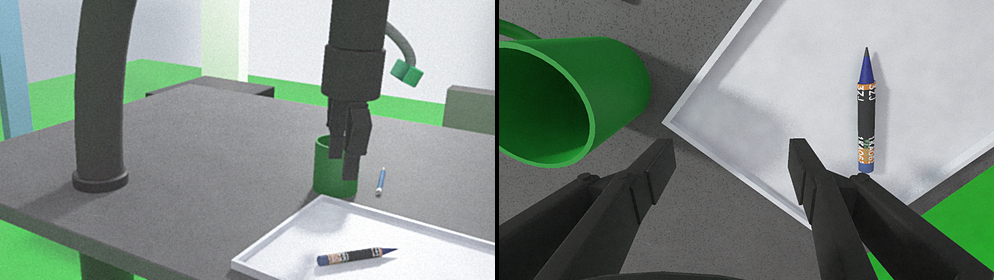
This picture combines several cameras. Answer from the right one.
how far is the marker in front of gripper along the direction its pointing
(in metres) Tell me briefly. Approx. 0.065 metres.
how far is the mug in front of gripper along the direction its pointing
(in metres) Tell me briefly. Approx. 0.056 metres.
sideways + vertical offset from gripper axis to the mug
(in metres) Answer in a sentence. 0.143 metres left and 0.015 metres up should do it.
